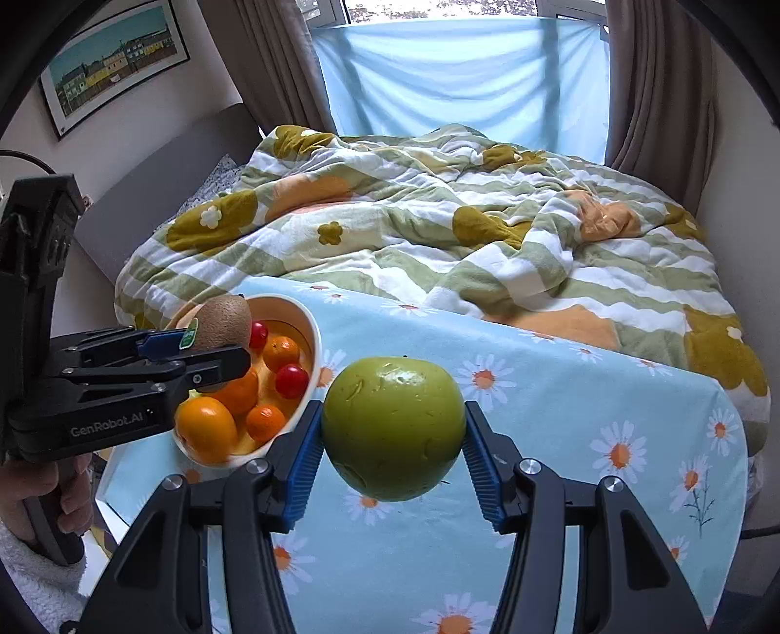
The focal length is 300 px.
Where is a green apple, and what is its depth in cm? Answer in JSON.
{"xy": [394, 414], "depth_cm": 9.1}
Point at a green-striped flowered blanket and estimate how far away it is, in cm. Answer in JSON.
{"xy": [451, 219], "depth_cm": 62.4}
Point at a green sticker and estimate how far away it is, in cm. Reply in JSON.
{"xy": [188, 340], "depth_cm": 14.8}
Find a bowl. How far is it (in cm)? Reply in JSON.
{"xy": [277, 309], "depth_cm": 32.5}
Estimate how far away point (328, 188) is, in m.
0.780
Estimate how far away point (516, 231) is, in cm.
62.3
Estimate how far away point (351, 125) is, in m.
1.297
